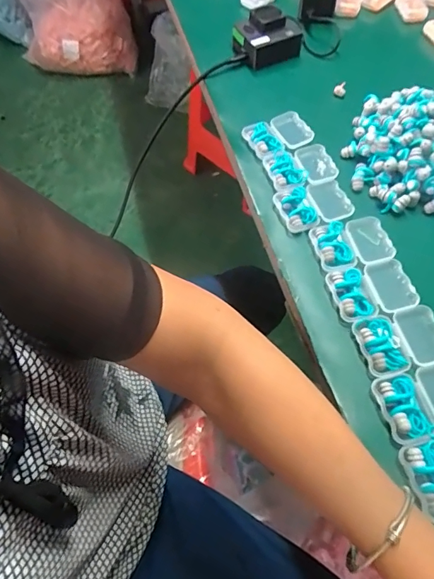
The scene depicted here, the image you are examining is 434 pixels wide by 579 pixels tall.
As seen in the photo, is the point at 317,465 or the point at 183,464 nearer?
the point at 317,465

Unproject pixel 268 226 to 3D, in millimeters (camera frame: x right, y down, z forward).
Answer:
(56, -68, 474)

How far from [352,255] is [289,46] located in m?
0.363

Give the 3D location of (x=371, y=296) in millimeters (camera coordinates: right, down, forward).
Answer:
(149, 6, 420)

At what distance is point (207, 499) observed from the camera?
0.523 metres

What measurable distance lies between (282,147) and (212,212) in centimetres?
101.8

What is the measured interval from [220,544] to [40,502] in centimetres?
29.8

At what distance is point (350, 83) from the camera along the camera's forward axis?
0.580 m

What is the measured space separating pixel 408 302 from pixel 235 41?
46.0 centimetres

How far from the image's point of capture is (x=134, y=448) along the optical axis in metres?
0.404

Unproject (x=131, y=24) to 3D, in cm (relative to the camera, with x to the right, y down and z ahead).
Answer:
(-40.0, -123.8, 203.3)

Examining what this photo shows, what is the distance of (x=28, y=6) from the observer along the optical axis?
1.822 meters

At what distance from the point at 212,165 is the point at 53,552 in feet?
4.380

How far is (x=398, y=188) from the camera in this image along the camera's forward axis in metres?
0.475

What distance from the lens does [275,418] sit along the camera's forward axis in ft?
0.902

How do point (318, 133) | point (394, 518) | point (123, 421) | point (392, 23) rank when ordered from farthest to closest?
point (392, 23) > point (318, 133) > point (123, 421) > point (394, 518)

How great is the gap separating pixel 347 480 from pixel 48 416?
0.628 ft

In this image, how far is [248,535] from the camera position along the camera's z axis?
51.4 centimetres

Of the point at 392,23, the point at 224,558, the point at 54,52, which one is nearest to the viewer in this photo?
the point at 224,558

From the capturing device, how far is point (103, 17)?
1850 mm

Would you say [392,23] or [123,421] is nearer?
[123,421]

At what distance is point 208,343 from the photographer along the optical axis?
28.2cm

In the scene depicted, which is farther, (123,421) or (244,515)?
(244,515)
